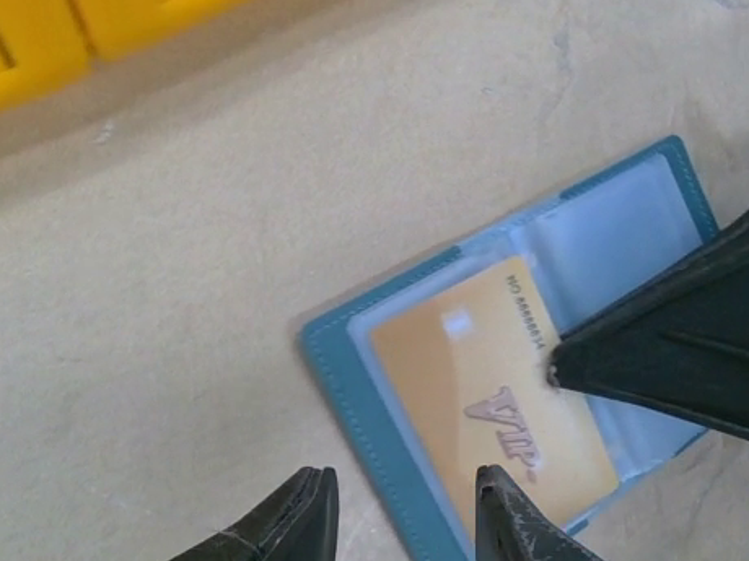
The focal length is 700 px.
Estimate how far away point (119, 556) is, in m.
0.183
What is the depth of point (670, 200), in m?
0.252
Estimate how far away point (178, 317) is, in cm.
18.9
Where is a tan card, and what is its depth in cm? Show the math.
Pixel: (466, 345)
Endpoints: (424, 446), (548, 384)
Span in pixels = √((548 − 424)² + (446 − 384)²) = 139 px
Physical span ≈ 4.4 cm
Depth = focal length × physical span / span in pixels = 700 × 4.4 / 139 = 22.2 cm
